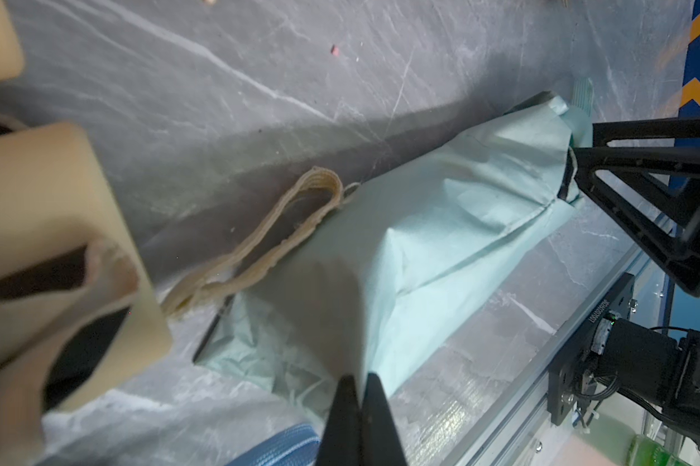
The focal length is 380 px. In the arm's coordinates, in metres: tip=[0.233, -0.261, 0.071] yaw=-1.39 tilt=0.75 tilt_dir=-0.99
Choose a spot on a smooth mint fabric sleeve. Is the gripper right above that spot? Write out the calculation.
Smooth mint fabric sleeve: at (356, 307)
Going straight down, the gripper lands at: (332, 367)
Error right in the picture ≈ 0.004 m
Error up in the picture ≈ 0.018 m
Picture right, in the arm's axes = (cos(yaw), sin(yaw)) = (cos(-1.39), sin(-1.39)) = (0.180, -0.984)
Picture up, in the arm's axes = (-sin(yaw), cos(yaw)) = (0.984, 0.180)
Move = error right × picture right + error up × picture up = 0.004 × (0.180, -0.984) + 0.018 × (0.984, 0.180) = (0.018, -0.001) m
Goal = tip + move = (0.233, -0.261) + (0.018, -0.001) = (0.251, -0.262) m
Length of the move = √(0.018² + (-0.001)²) = 0.018 m
Lined up (within 0.02 m)? 0.018 < 0.02, so yes
